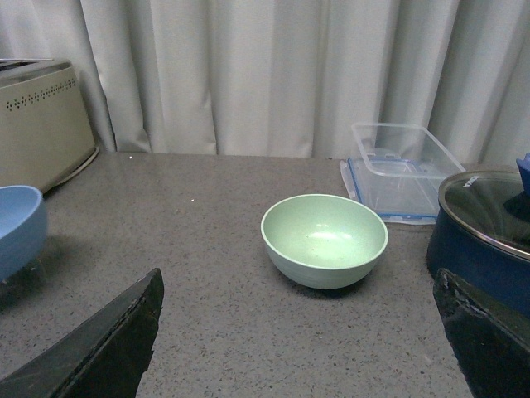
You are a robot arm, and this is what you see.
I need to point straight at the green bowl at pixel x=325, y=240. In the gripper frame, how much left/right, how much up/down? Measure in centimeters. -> right by 6.6 centimeters, then down by 17.8 centimeters
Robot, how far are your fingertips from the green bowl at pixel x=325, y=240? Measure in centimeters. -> 32.2 centimeters
